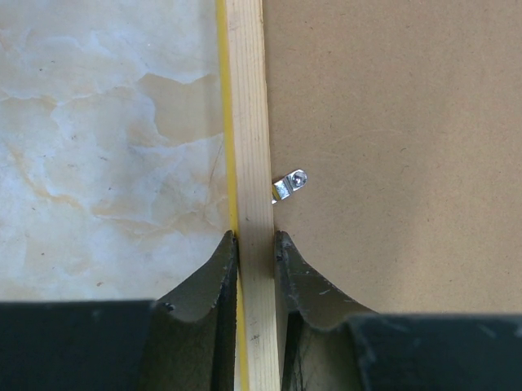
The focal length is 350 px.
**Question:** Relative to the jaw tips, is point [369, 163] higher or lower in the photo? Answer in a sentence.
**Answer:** In the photo, point [369, 163] appears higher than the jaw tips.

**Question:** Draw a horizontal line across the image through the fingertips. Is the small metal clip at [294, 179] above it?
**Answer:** Yes.

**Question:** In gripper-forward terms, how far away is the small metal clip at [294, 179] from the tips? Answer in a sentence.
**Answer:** Along where the gripper points, the separation between its tips and the small metal clip at [294, 179] is 1.0 in.

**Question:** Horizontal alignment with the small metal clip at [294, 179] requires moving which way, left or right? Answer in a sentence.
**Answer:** Horizontally, the small metal clip at [294, 179] is offset from the gripper to the right.

